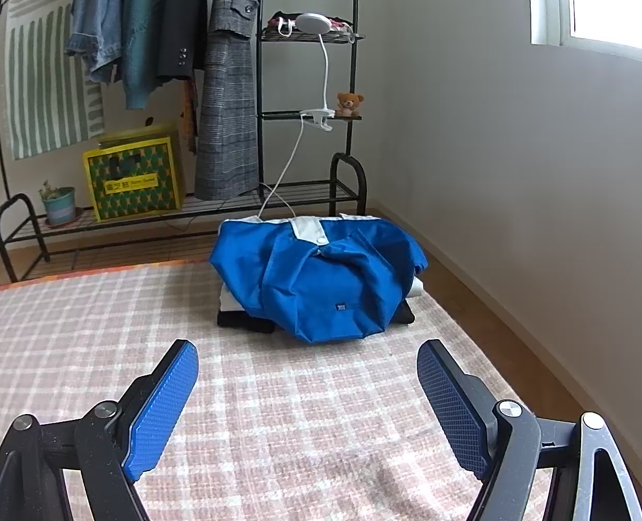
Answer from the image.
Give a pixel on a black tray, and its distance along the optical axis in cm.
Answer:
No black tray in view.
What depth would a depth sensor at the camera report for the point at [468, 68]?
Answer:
About 89.8 centimeters.
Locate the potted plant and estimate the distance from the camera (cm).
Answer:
[58, 203], 86.4 centimeters
